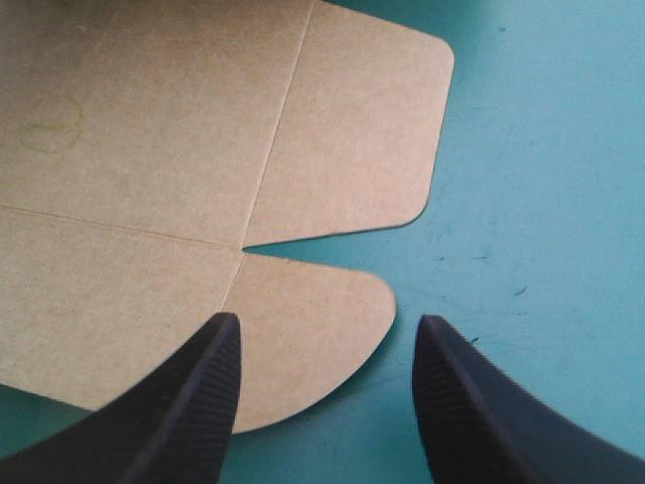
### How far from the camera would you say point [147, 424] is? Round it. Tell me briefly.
Along the camera's viewing axis, point [147, 424] is 7 cm out.

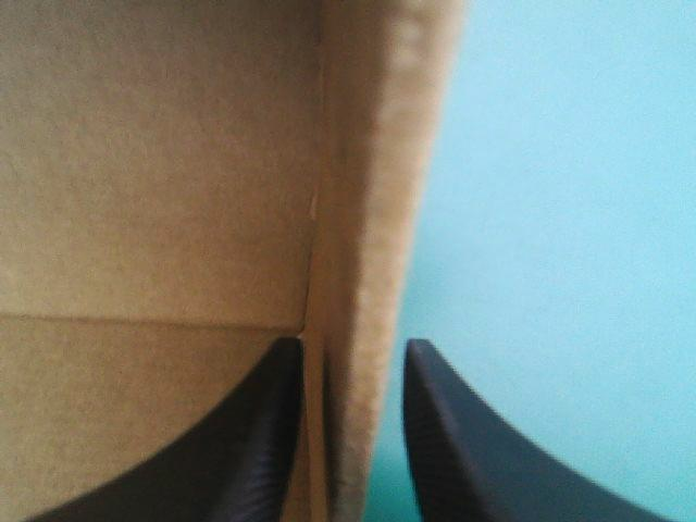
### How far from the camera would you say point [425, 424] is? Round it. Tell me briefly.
Along the camera's viewing axis, point [425, 424] is 10 cm out.

